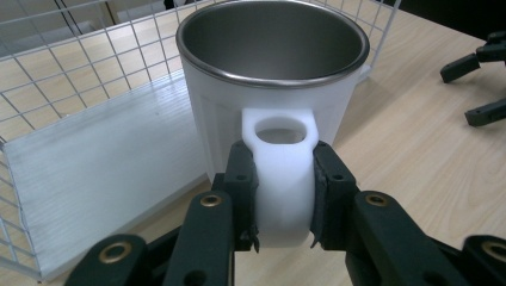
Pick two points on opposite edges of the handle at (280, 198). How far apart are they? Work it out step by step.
True span ~ 4.8 cm
Opposite edges: (280, 110), (280, 246)
Span in pixels = 246 - 110 = 136 px
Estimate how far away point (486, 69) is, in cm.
36.9
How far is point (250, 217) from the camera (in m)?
0.076
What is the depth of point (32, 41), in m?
1.488
